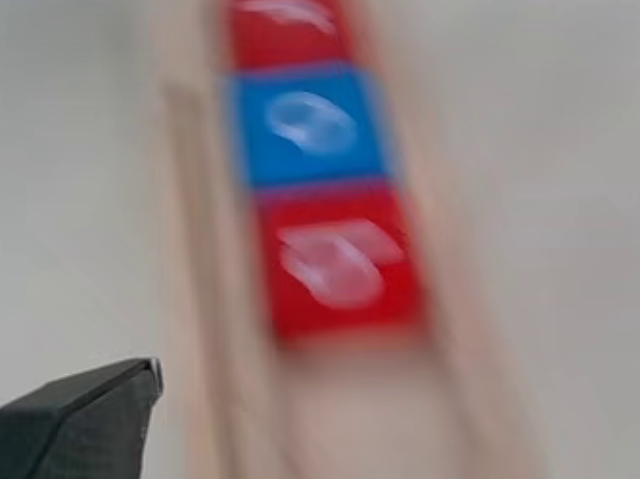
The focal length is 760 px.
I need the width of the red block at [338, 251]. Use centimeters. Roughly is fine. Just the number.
3

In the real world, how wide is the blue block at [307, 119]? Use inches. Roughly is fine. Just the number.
1

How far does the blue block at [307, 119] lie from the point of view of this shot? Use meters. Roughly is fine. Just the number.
0.16

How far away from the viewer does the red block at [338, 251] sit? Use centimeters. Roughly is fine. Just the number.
15

